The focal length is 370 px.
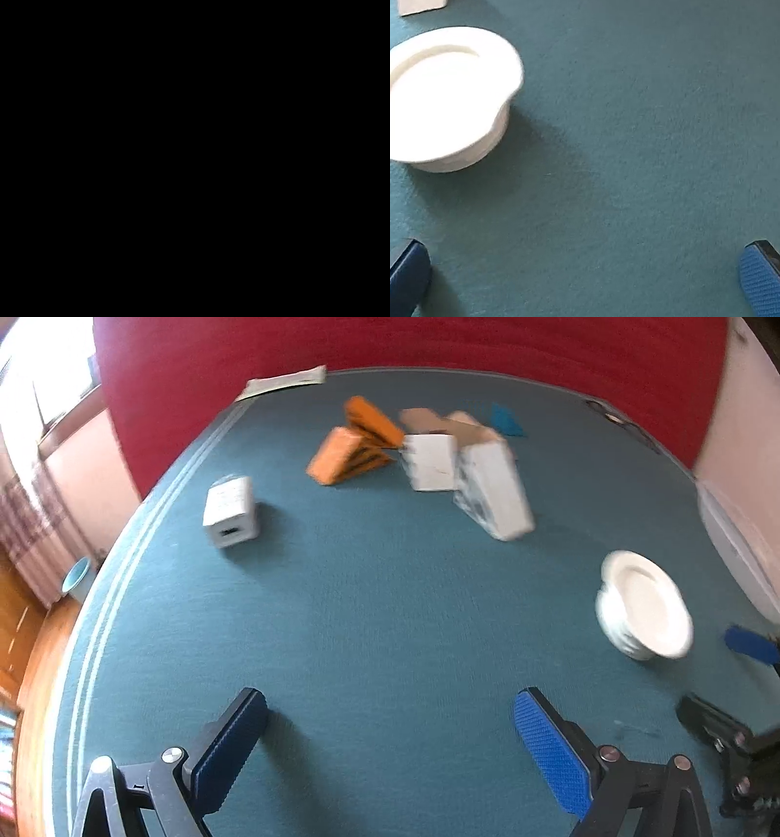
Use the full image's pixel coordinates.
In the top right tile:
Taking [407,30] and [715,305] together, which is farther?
[407,30]

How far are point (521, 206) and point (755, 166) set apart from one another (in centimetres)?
8.8

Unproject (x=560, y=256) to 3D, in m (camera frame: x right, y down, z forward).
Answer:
(-0.008, 0.031, 0.114)

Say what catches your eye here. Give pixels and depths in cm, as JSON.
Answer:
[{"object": "white round flanged dish", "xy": [439, 100], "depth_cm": 12.5}, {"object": "teal carpeted table", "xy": [671, 64], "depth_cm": 16.0}]

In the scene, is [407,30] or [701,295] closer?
[701,295]

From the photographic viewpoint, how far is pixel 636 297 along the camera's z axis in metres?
0.107

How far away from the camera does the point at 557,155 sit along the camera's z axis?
0.440 ft

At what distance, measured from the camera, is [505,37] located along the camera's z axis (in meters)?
0.170

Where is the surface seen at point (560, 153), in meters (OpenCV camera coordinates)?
(-0.009, -0.002, 0.134)

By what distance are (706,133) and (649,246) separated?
2.09 inches

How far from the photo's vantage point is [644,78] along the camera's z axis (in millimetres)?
155

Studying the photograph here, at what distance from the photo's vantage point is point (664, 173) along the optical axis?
0.427 feet

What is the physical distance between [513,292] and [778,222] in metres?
0.094

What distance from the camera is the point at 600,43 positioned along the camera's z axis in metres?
0.167

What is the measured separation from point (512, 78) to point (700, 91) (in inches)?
3.14

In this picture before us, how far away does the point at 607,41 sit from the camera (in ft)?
0.552

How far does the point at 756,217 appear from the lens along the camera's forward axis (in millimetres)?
120

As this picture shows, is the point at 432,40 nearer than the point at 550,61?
Yes
